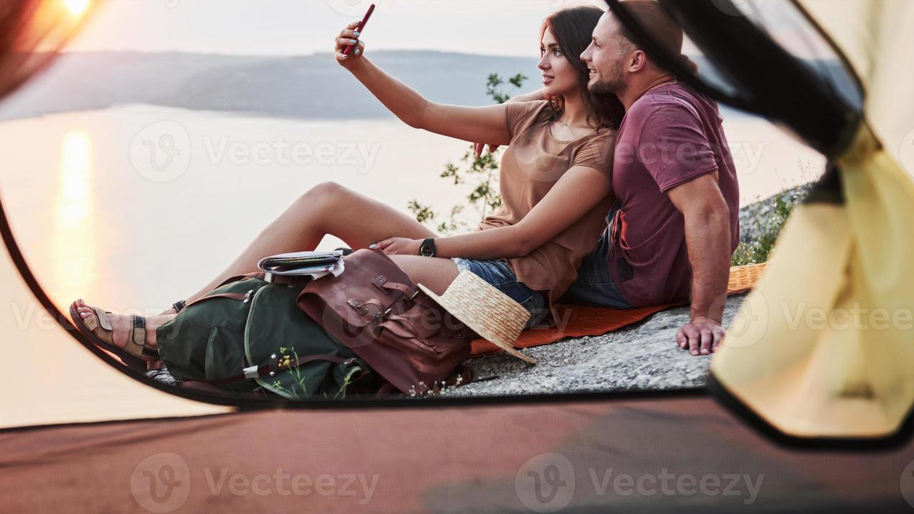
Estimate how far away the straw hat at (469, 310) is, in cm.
219.1
